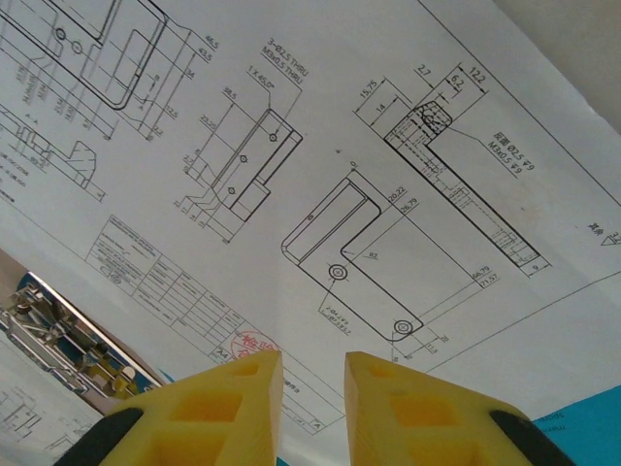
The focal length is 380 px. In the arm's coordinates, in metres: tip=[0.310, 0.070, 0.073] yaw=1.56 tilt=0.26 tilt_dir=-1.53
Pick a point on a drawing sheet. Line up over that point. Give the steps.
Drawing sheet: pixel (322, 180)
Where the gripper would land: (353, 254)
Gap right in the picture ≈ -0.012 m
Gap up in the picture ≈ 0.028 m
Picture right, in the arm's axes = (cos(yaw), sin(yaw)) = (cos(1.56), sin(1.56)) = (0.011, 1.000)
Picture up, in the arm's axes = (-sin(yaw), cos(yaw)) = (-1.000, 0.011)
Move = gap right × picture right + gap up × picture up = -0.012 × (0.011, 1.000) + 0.028 × (-1.000, 0.011) = (-0.028, -0.012) m
Target = tip + move = (0.310, 0.070) + (-0.028, -0.012) = (0.282, 0.058) m
Distance to move = √((-0.028)² + (-0.012)²) = 0.030 m
Lined up to begin with (within 0.02 m)? 0.030 ≥ 0.02, so no
